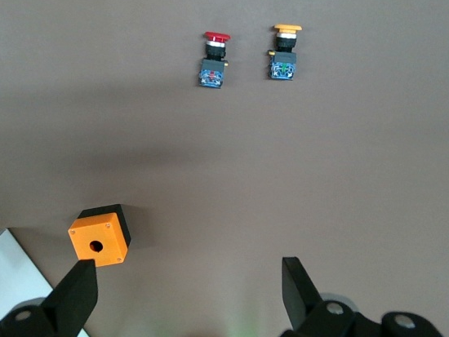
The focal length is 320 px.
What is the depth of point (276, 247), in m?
0.590
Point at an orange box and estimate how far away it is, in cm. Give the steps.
Location: (100, 235)
Edges: (71, 241), (128, 231)
Apparent size = sqrt((128 - 71)^2 + (241 - 231)^2) = 58 px
Physical size ≈ 9.2 cm
Depth = focal length * physical size / apparent size = 320 * 9.2 / 58 = 50.8 cm
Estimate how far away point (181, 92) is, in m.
0.496
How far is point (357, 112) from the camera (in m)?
0.513
